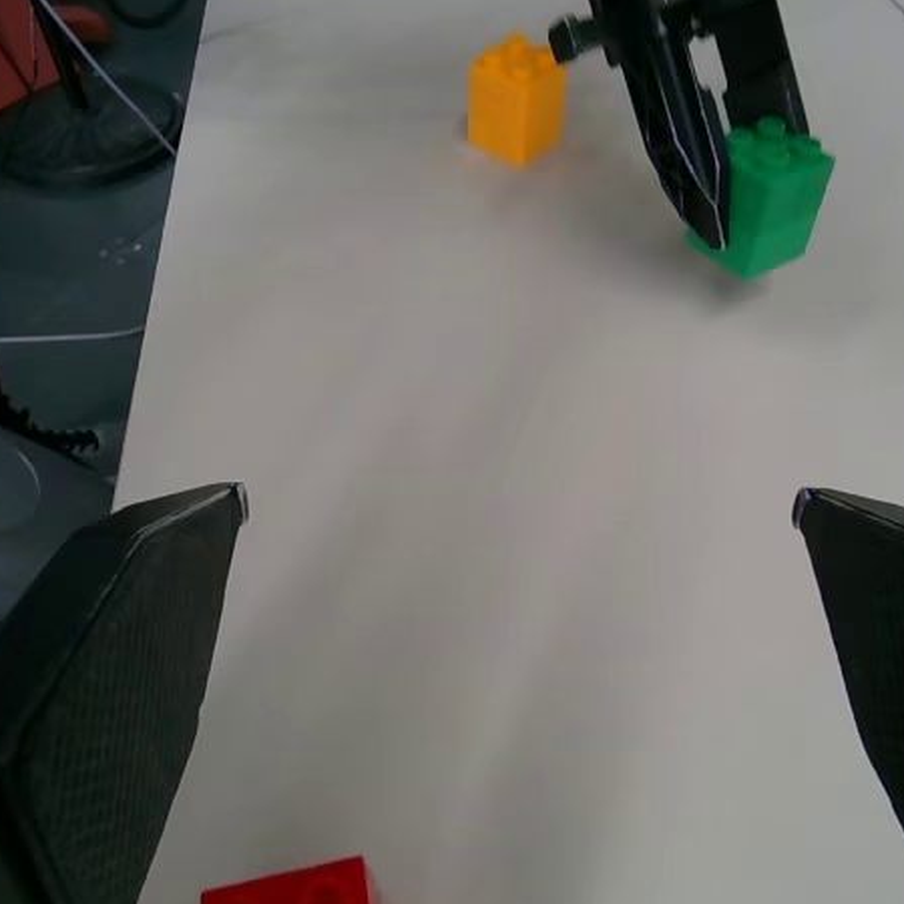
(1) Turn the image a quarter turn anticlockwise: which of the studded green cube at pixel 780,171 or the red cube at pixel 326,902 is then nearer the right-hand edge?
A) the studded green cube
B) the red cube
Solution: B)
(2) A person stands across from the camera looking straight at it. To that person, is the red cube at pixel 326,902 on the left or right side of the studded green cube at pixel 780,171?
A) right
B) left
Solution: A)
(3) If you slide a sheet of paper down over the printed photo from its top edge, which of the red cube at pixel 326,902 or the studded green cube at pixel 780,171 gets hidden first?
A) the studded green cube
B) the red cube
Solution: A)
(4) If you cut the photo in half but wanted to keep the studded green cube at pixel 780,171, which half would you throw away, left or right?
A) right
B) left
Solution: B)
